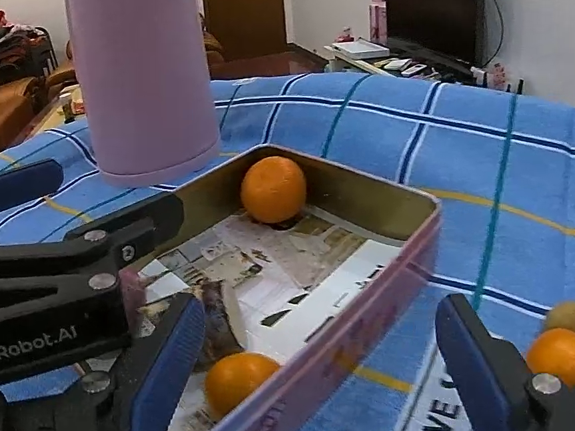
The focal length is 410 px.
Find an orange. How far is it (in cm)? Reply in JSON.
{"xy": [274, 186], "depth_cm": 27.6}
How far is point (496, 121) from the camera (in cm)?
33.0
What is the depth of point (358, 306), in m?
0.172
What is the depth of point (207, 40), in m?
3.279
